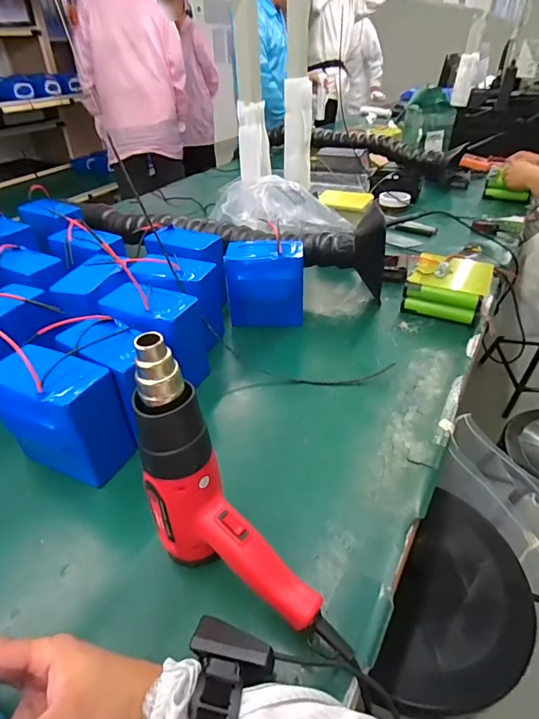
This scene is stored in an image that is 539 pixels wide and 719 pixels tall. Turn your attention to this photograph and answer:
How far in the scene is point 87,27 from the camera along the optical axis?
6.848ft

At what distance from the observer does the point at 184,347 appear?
637mm

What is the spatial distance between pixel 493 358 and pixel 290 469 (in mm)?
1439

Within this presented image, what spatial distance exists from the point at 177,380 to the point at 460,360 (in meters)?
0.541

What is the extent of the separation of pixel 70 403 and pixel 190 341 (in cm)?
22.6

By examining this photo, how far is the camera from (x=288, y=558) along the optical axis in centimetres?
46.2

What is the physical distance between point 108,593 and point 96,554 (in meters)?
0.052

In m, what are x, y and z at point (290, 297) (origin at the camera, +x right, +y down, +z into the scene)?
(0.039, -0.114, 0.785)

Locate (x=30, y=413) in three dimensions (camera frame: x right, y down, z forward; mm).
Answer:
(-271, 61, 481)

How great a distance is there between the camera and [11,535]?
492mm

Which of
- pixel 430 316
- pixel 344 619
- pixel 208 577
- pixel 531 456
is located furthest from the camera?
pixel 531 456

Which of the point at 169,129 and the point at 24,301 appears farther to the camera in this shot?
the point at 169,129

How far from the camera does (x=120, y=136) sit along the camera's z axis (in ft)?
7.781

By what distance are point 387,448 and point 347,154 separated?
52.15 inches

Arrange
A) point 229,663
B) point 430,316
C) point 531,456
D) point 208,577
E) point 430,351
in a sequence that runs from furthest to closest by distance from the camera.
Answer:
point 531,456, point 430,316, point 430,351, point 208,577, point 229,663

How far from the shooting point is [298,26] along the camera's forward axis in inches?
40.23

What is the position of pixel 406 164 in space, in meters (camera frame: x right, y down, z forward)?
(0.510, -0.722, 1.575)

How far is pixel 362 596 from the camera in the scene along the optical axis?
42.5cm

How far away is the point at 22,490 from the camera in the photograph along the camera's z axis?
544mm

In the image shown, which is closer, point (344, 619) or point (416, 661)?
point (344, 619)

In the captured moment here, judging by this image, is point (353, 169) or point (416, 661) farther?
point (353, 169)

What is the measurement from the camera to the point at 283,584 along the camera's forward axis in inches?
14.97

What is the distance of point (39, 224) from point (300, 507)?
2.818ft
